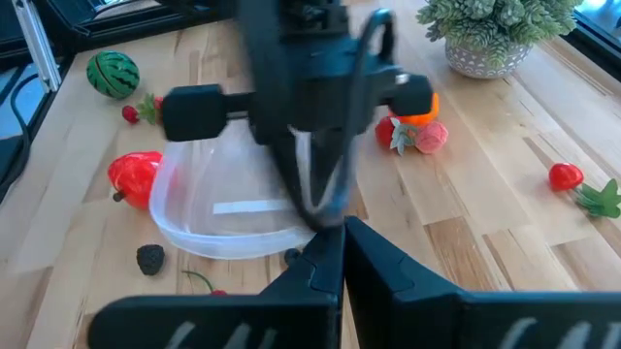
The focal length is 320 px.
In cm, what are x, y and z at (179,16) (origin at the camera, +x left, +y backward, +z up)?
(25.1, -57.2, 29.2)

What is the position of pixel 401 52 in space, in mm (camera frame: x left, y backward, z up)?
(-121, -450, 177)

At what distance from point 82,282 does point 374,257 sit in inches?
12.93

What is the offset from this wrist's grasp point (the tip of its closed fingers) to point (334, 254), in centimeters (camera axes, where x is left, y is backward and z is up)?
(0.6, 3.4, 0.0)

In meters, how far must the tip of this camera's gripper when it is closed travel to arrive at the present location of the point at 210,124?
0.13

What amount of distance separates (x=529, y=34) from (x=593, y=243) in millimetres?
201

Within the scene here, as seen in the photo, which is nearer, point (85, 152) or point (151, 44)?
point (85, 152)

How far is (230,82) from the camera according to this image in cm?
45.8

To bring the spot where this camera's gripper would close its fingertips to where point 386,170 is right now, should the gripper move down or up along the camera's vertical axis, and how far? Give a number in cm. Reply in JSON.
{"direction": "up", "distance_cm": 2.4}

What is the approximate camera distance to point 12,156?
0.41 meters

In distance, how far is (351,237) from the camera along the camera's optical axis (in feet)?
0.29

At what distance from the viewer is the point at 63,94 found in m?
0.49

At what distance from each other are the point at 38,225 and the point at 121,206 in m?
0.09

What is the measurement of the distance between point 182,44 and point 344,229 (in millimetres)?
570

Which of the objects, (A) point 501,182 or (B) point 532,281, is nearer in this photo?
(B) point 532,281

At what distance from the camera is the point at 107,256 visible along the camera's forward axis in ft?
1.00

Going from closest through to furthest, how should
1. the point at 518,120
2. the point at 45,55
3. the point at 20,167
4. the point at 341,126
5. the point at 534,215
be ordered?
the point at 341,126
the point at 534,215
the point at 518,120
the point at 20,167
the point at 45,55

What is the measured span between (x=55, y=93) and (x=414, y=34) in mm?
572

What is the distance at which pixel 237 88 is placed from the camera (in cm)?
44.8

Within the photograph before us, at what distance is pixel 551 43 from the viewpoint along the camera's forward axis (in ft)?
1.38

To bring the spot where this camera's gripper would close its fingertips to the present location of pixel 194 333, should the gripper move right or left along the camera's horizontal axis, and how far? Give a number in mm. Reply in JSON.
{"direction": "left", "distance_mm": 25}

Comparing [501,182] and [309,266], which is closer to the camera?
[309,266]

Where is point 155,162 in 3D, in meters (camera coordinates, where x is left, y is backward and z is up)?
(0.165, -0.320, 0.014)

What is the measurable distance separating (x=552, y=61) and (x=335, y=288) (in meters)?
0.48

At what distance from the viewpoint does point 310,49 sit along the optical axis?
0.18 meters

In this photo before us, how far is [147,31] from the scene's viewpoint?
57.2 centimetres

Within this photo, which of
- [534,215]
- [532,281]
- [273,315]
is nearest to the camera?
[273,315]
